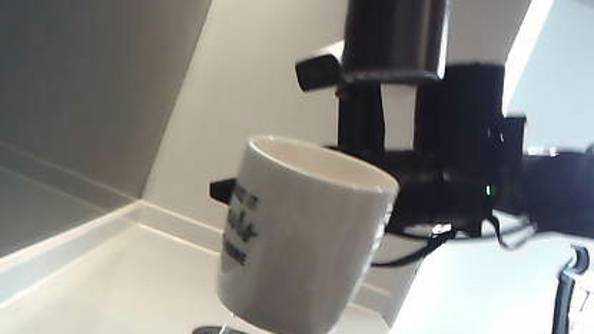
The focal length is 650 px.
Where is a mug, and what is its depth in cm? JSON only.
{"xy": [309, 207], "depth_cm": 33.4}
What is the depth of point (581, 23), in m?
3.54
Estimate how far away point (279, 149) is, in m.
0.39
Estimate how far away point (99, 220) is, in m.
1.07
